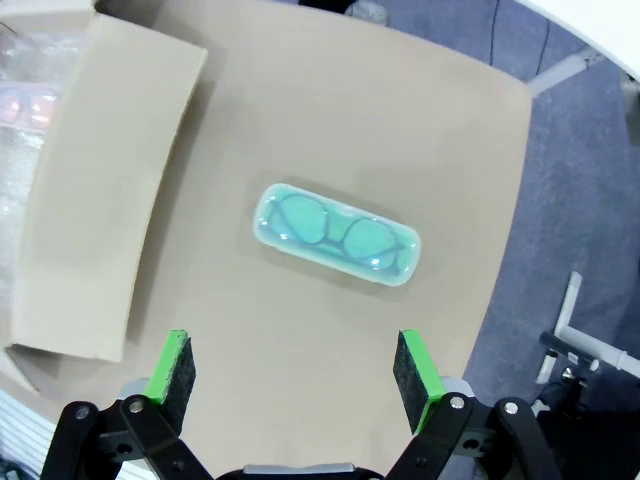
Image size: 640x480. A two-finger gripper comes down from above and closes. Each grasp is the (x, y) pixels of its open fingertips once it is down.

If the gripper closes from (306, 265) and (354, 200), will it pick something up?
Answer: Yes

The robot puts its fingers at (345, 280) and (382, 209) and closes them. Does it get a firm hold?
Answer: Yes

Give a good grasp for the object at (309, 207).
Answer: [[322, 273], [349, 196]]

